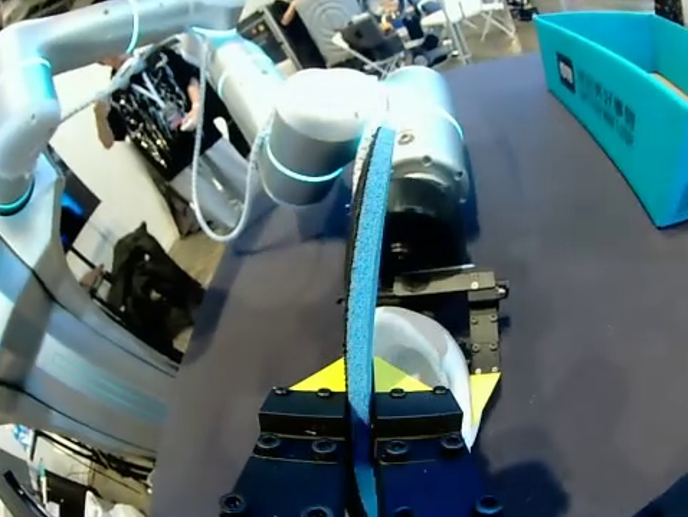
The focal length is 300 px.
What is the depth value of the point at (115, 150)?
2.225 m

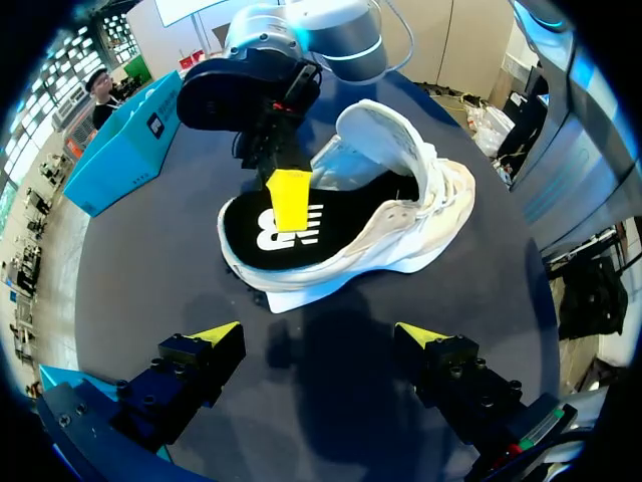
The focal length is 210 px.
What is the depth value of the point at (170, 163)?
0.341 m

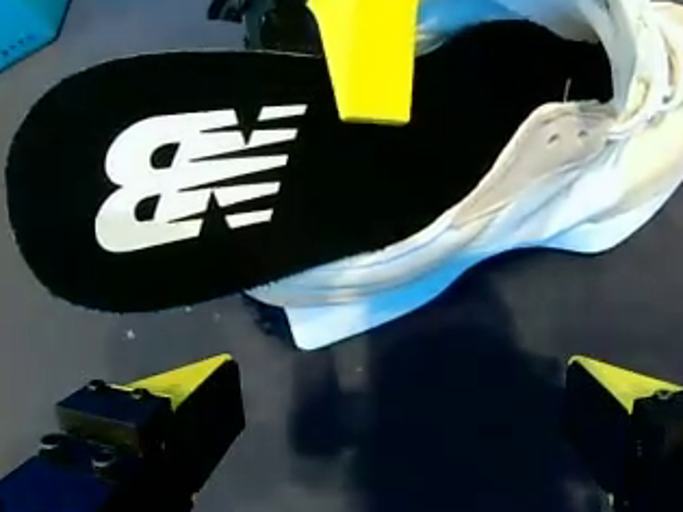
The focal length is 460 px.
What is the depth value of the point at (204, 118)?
0.098 m

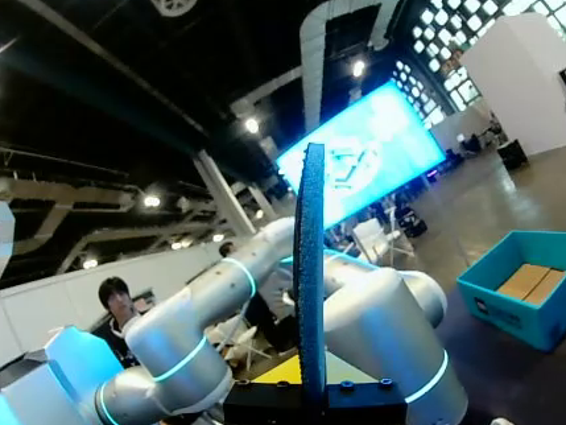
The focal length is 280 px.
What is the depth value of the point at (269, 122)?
7.216 m

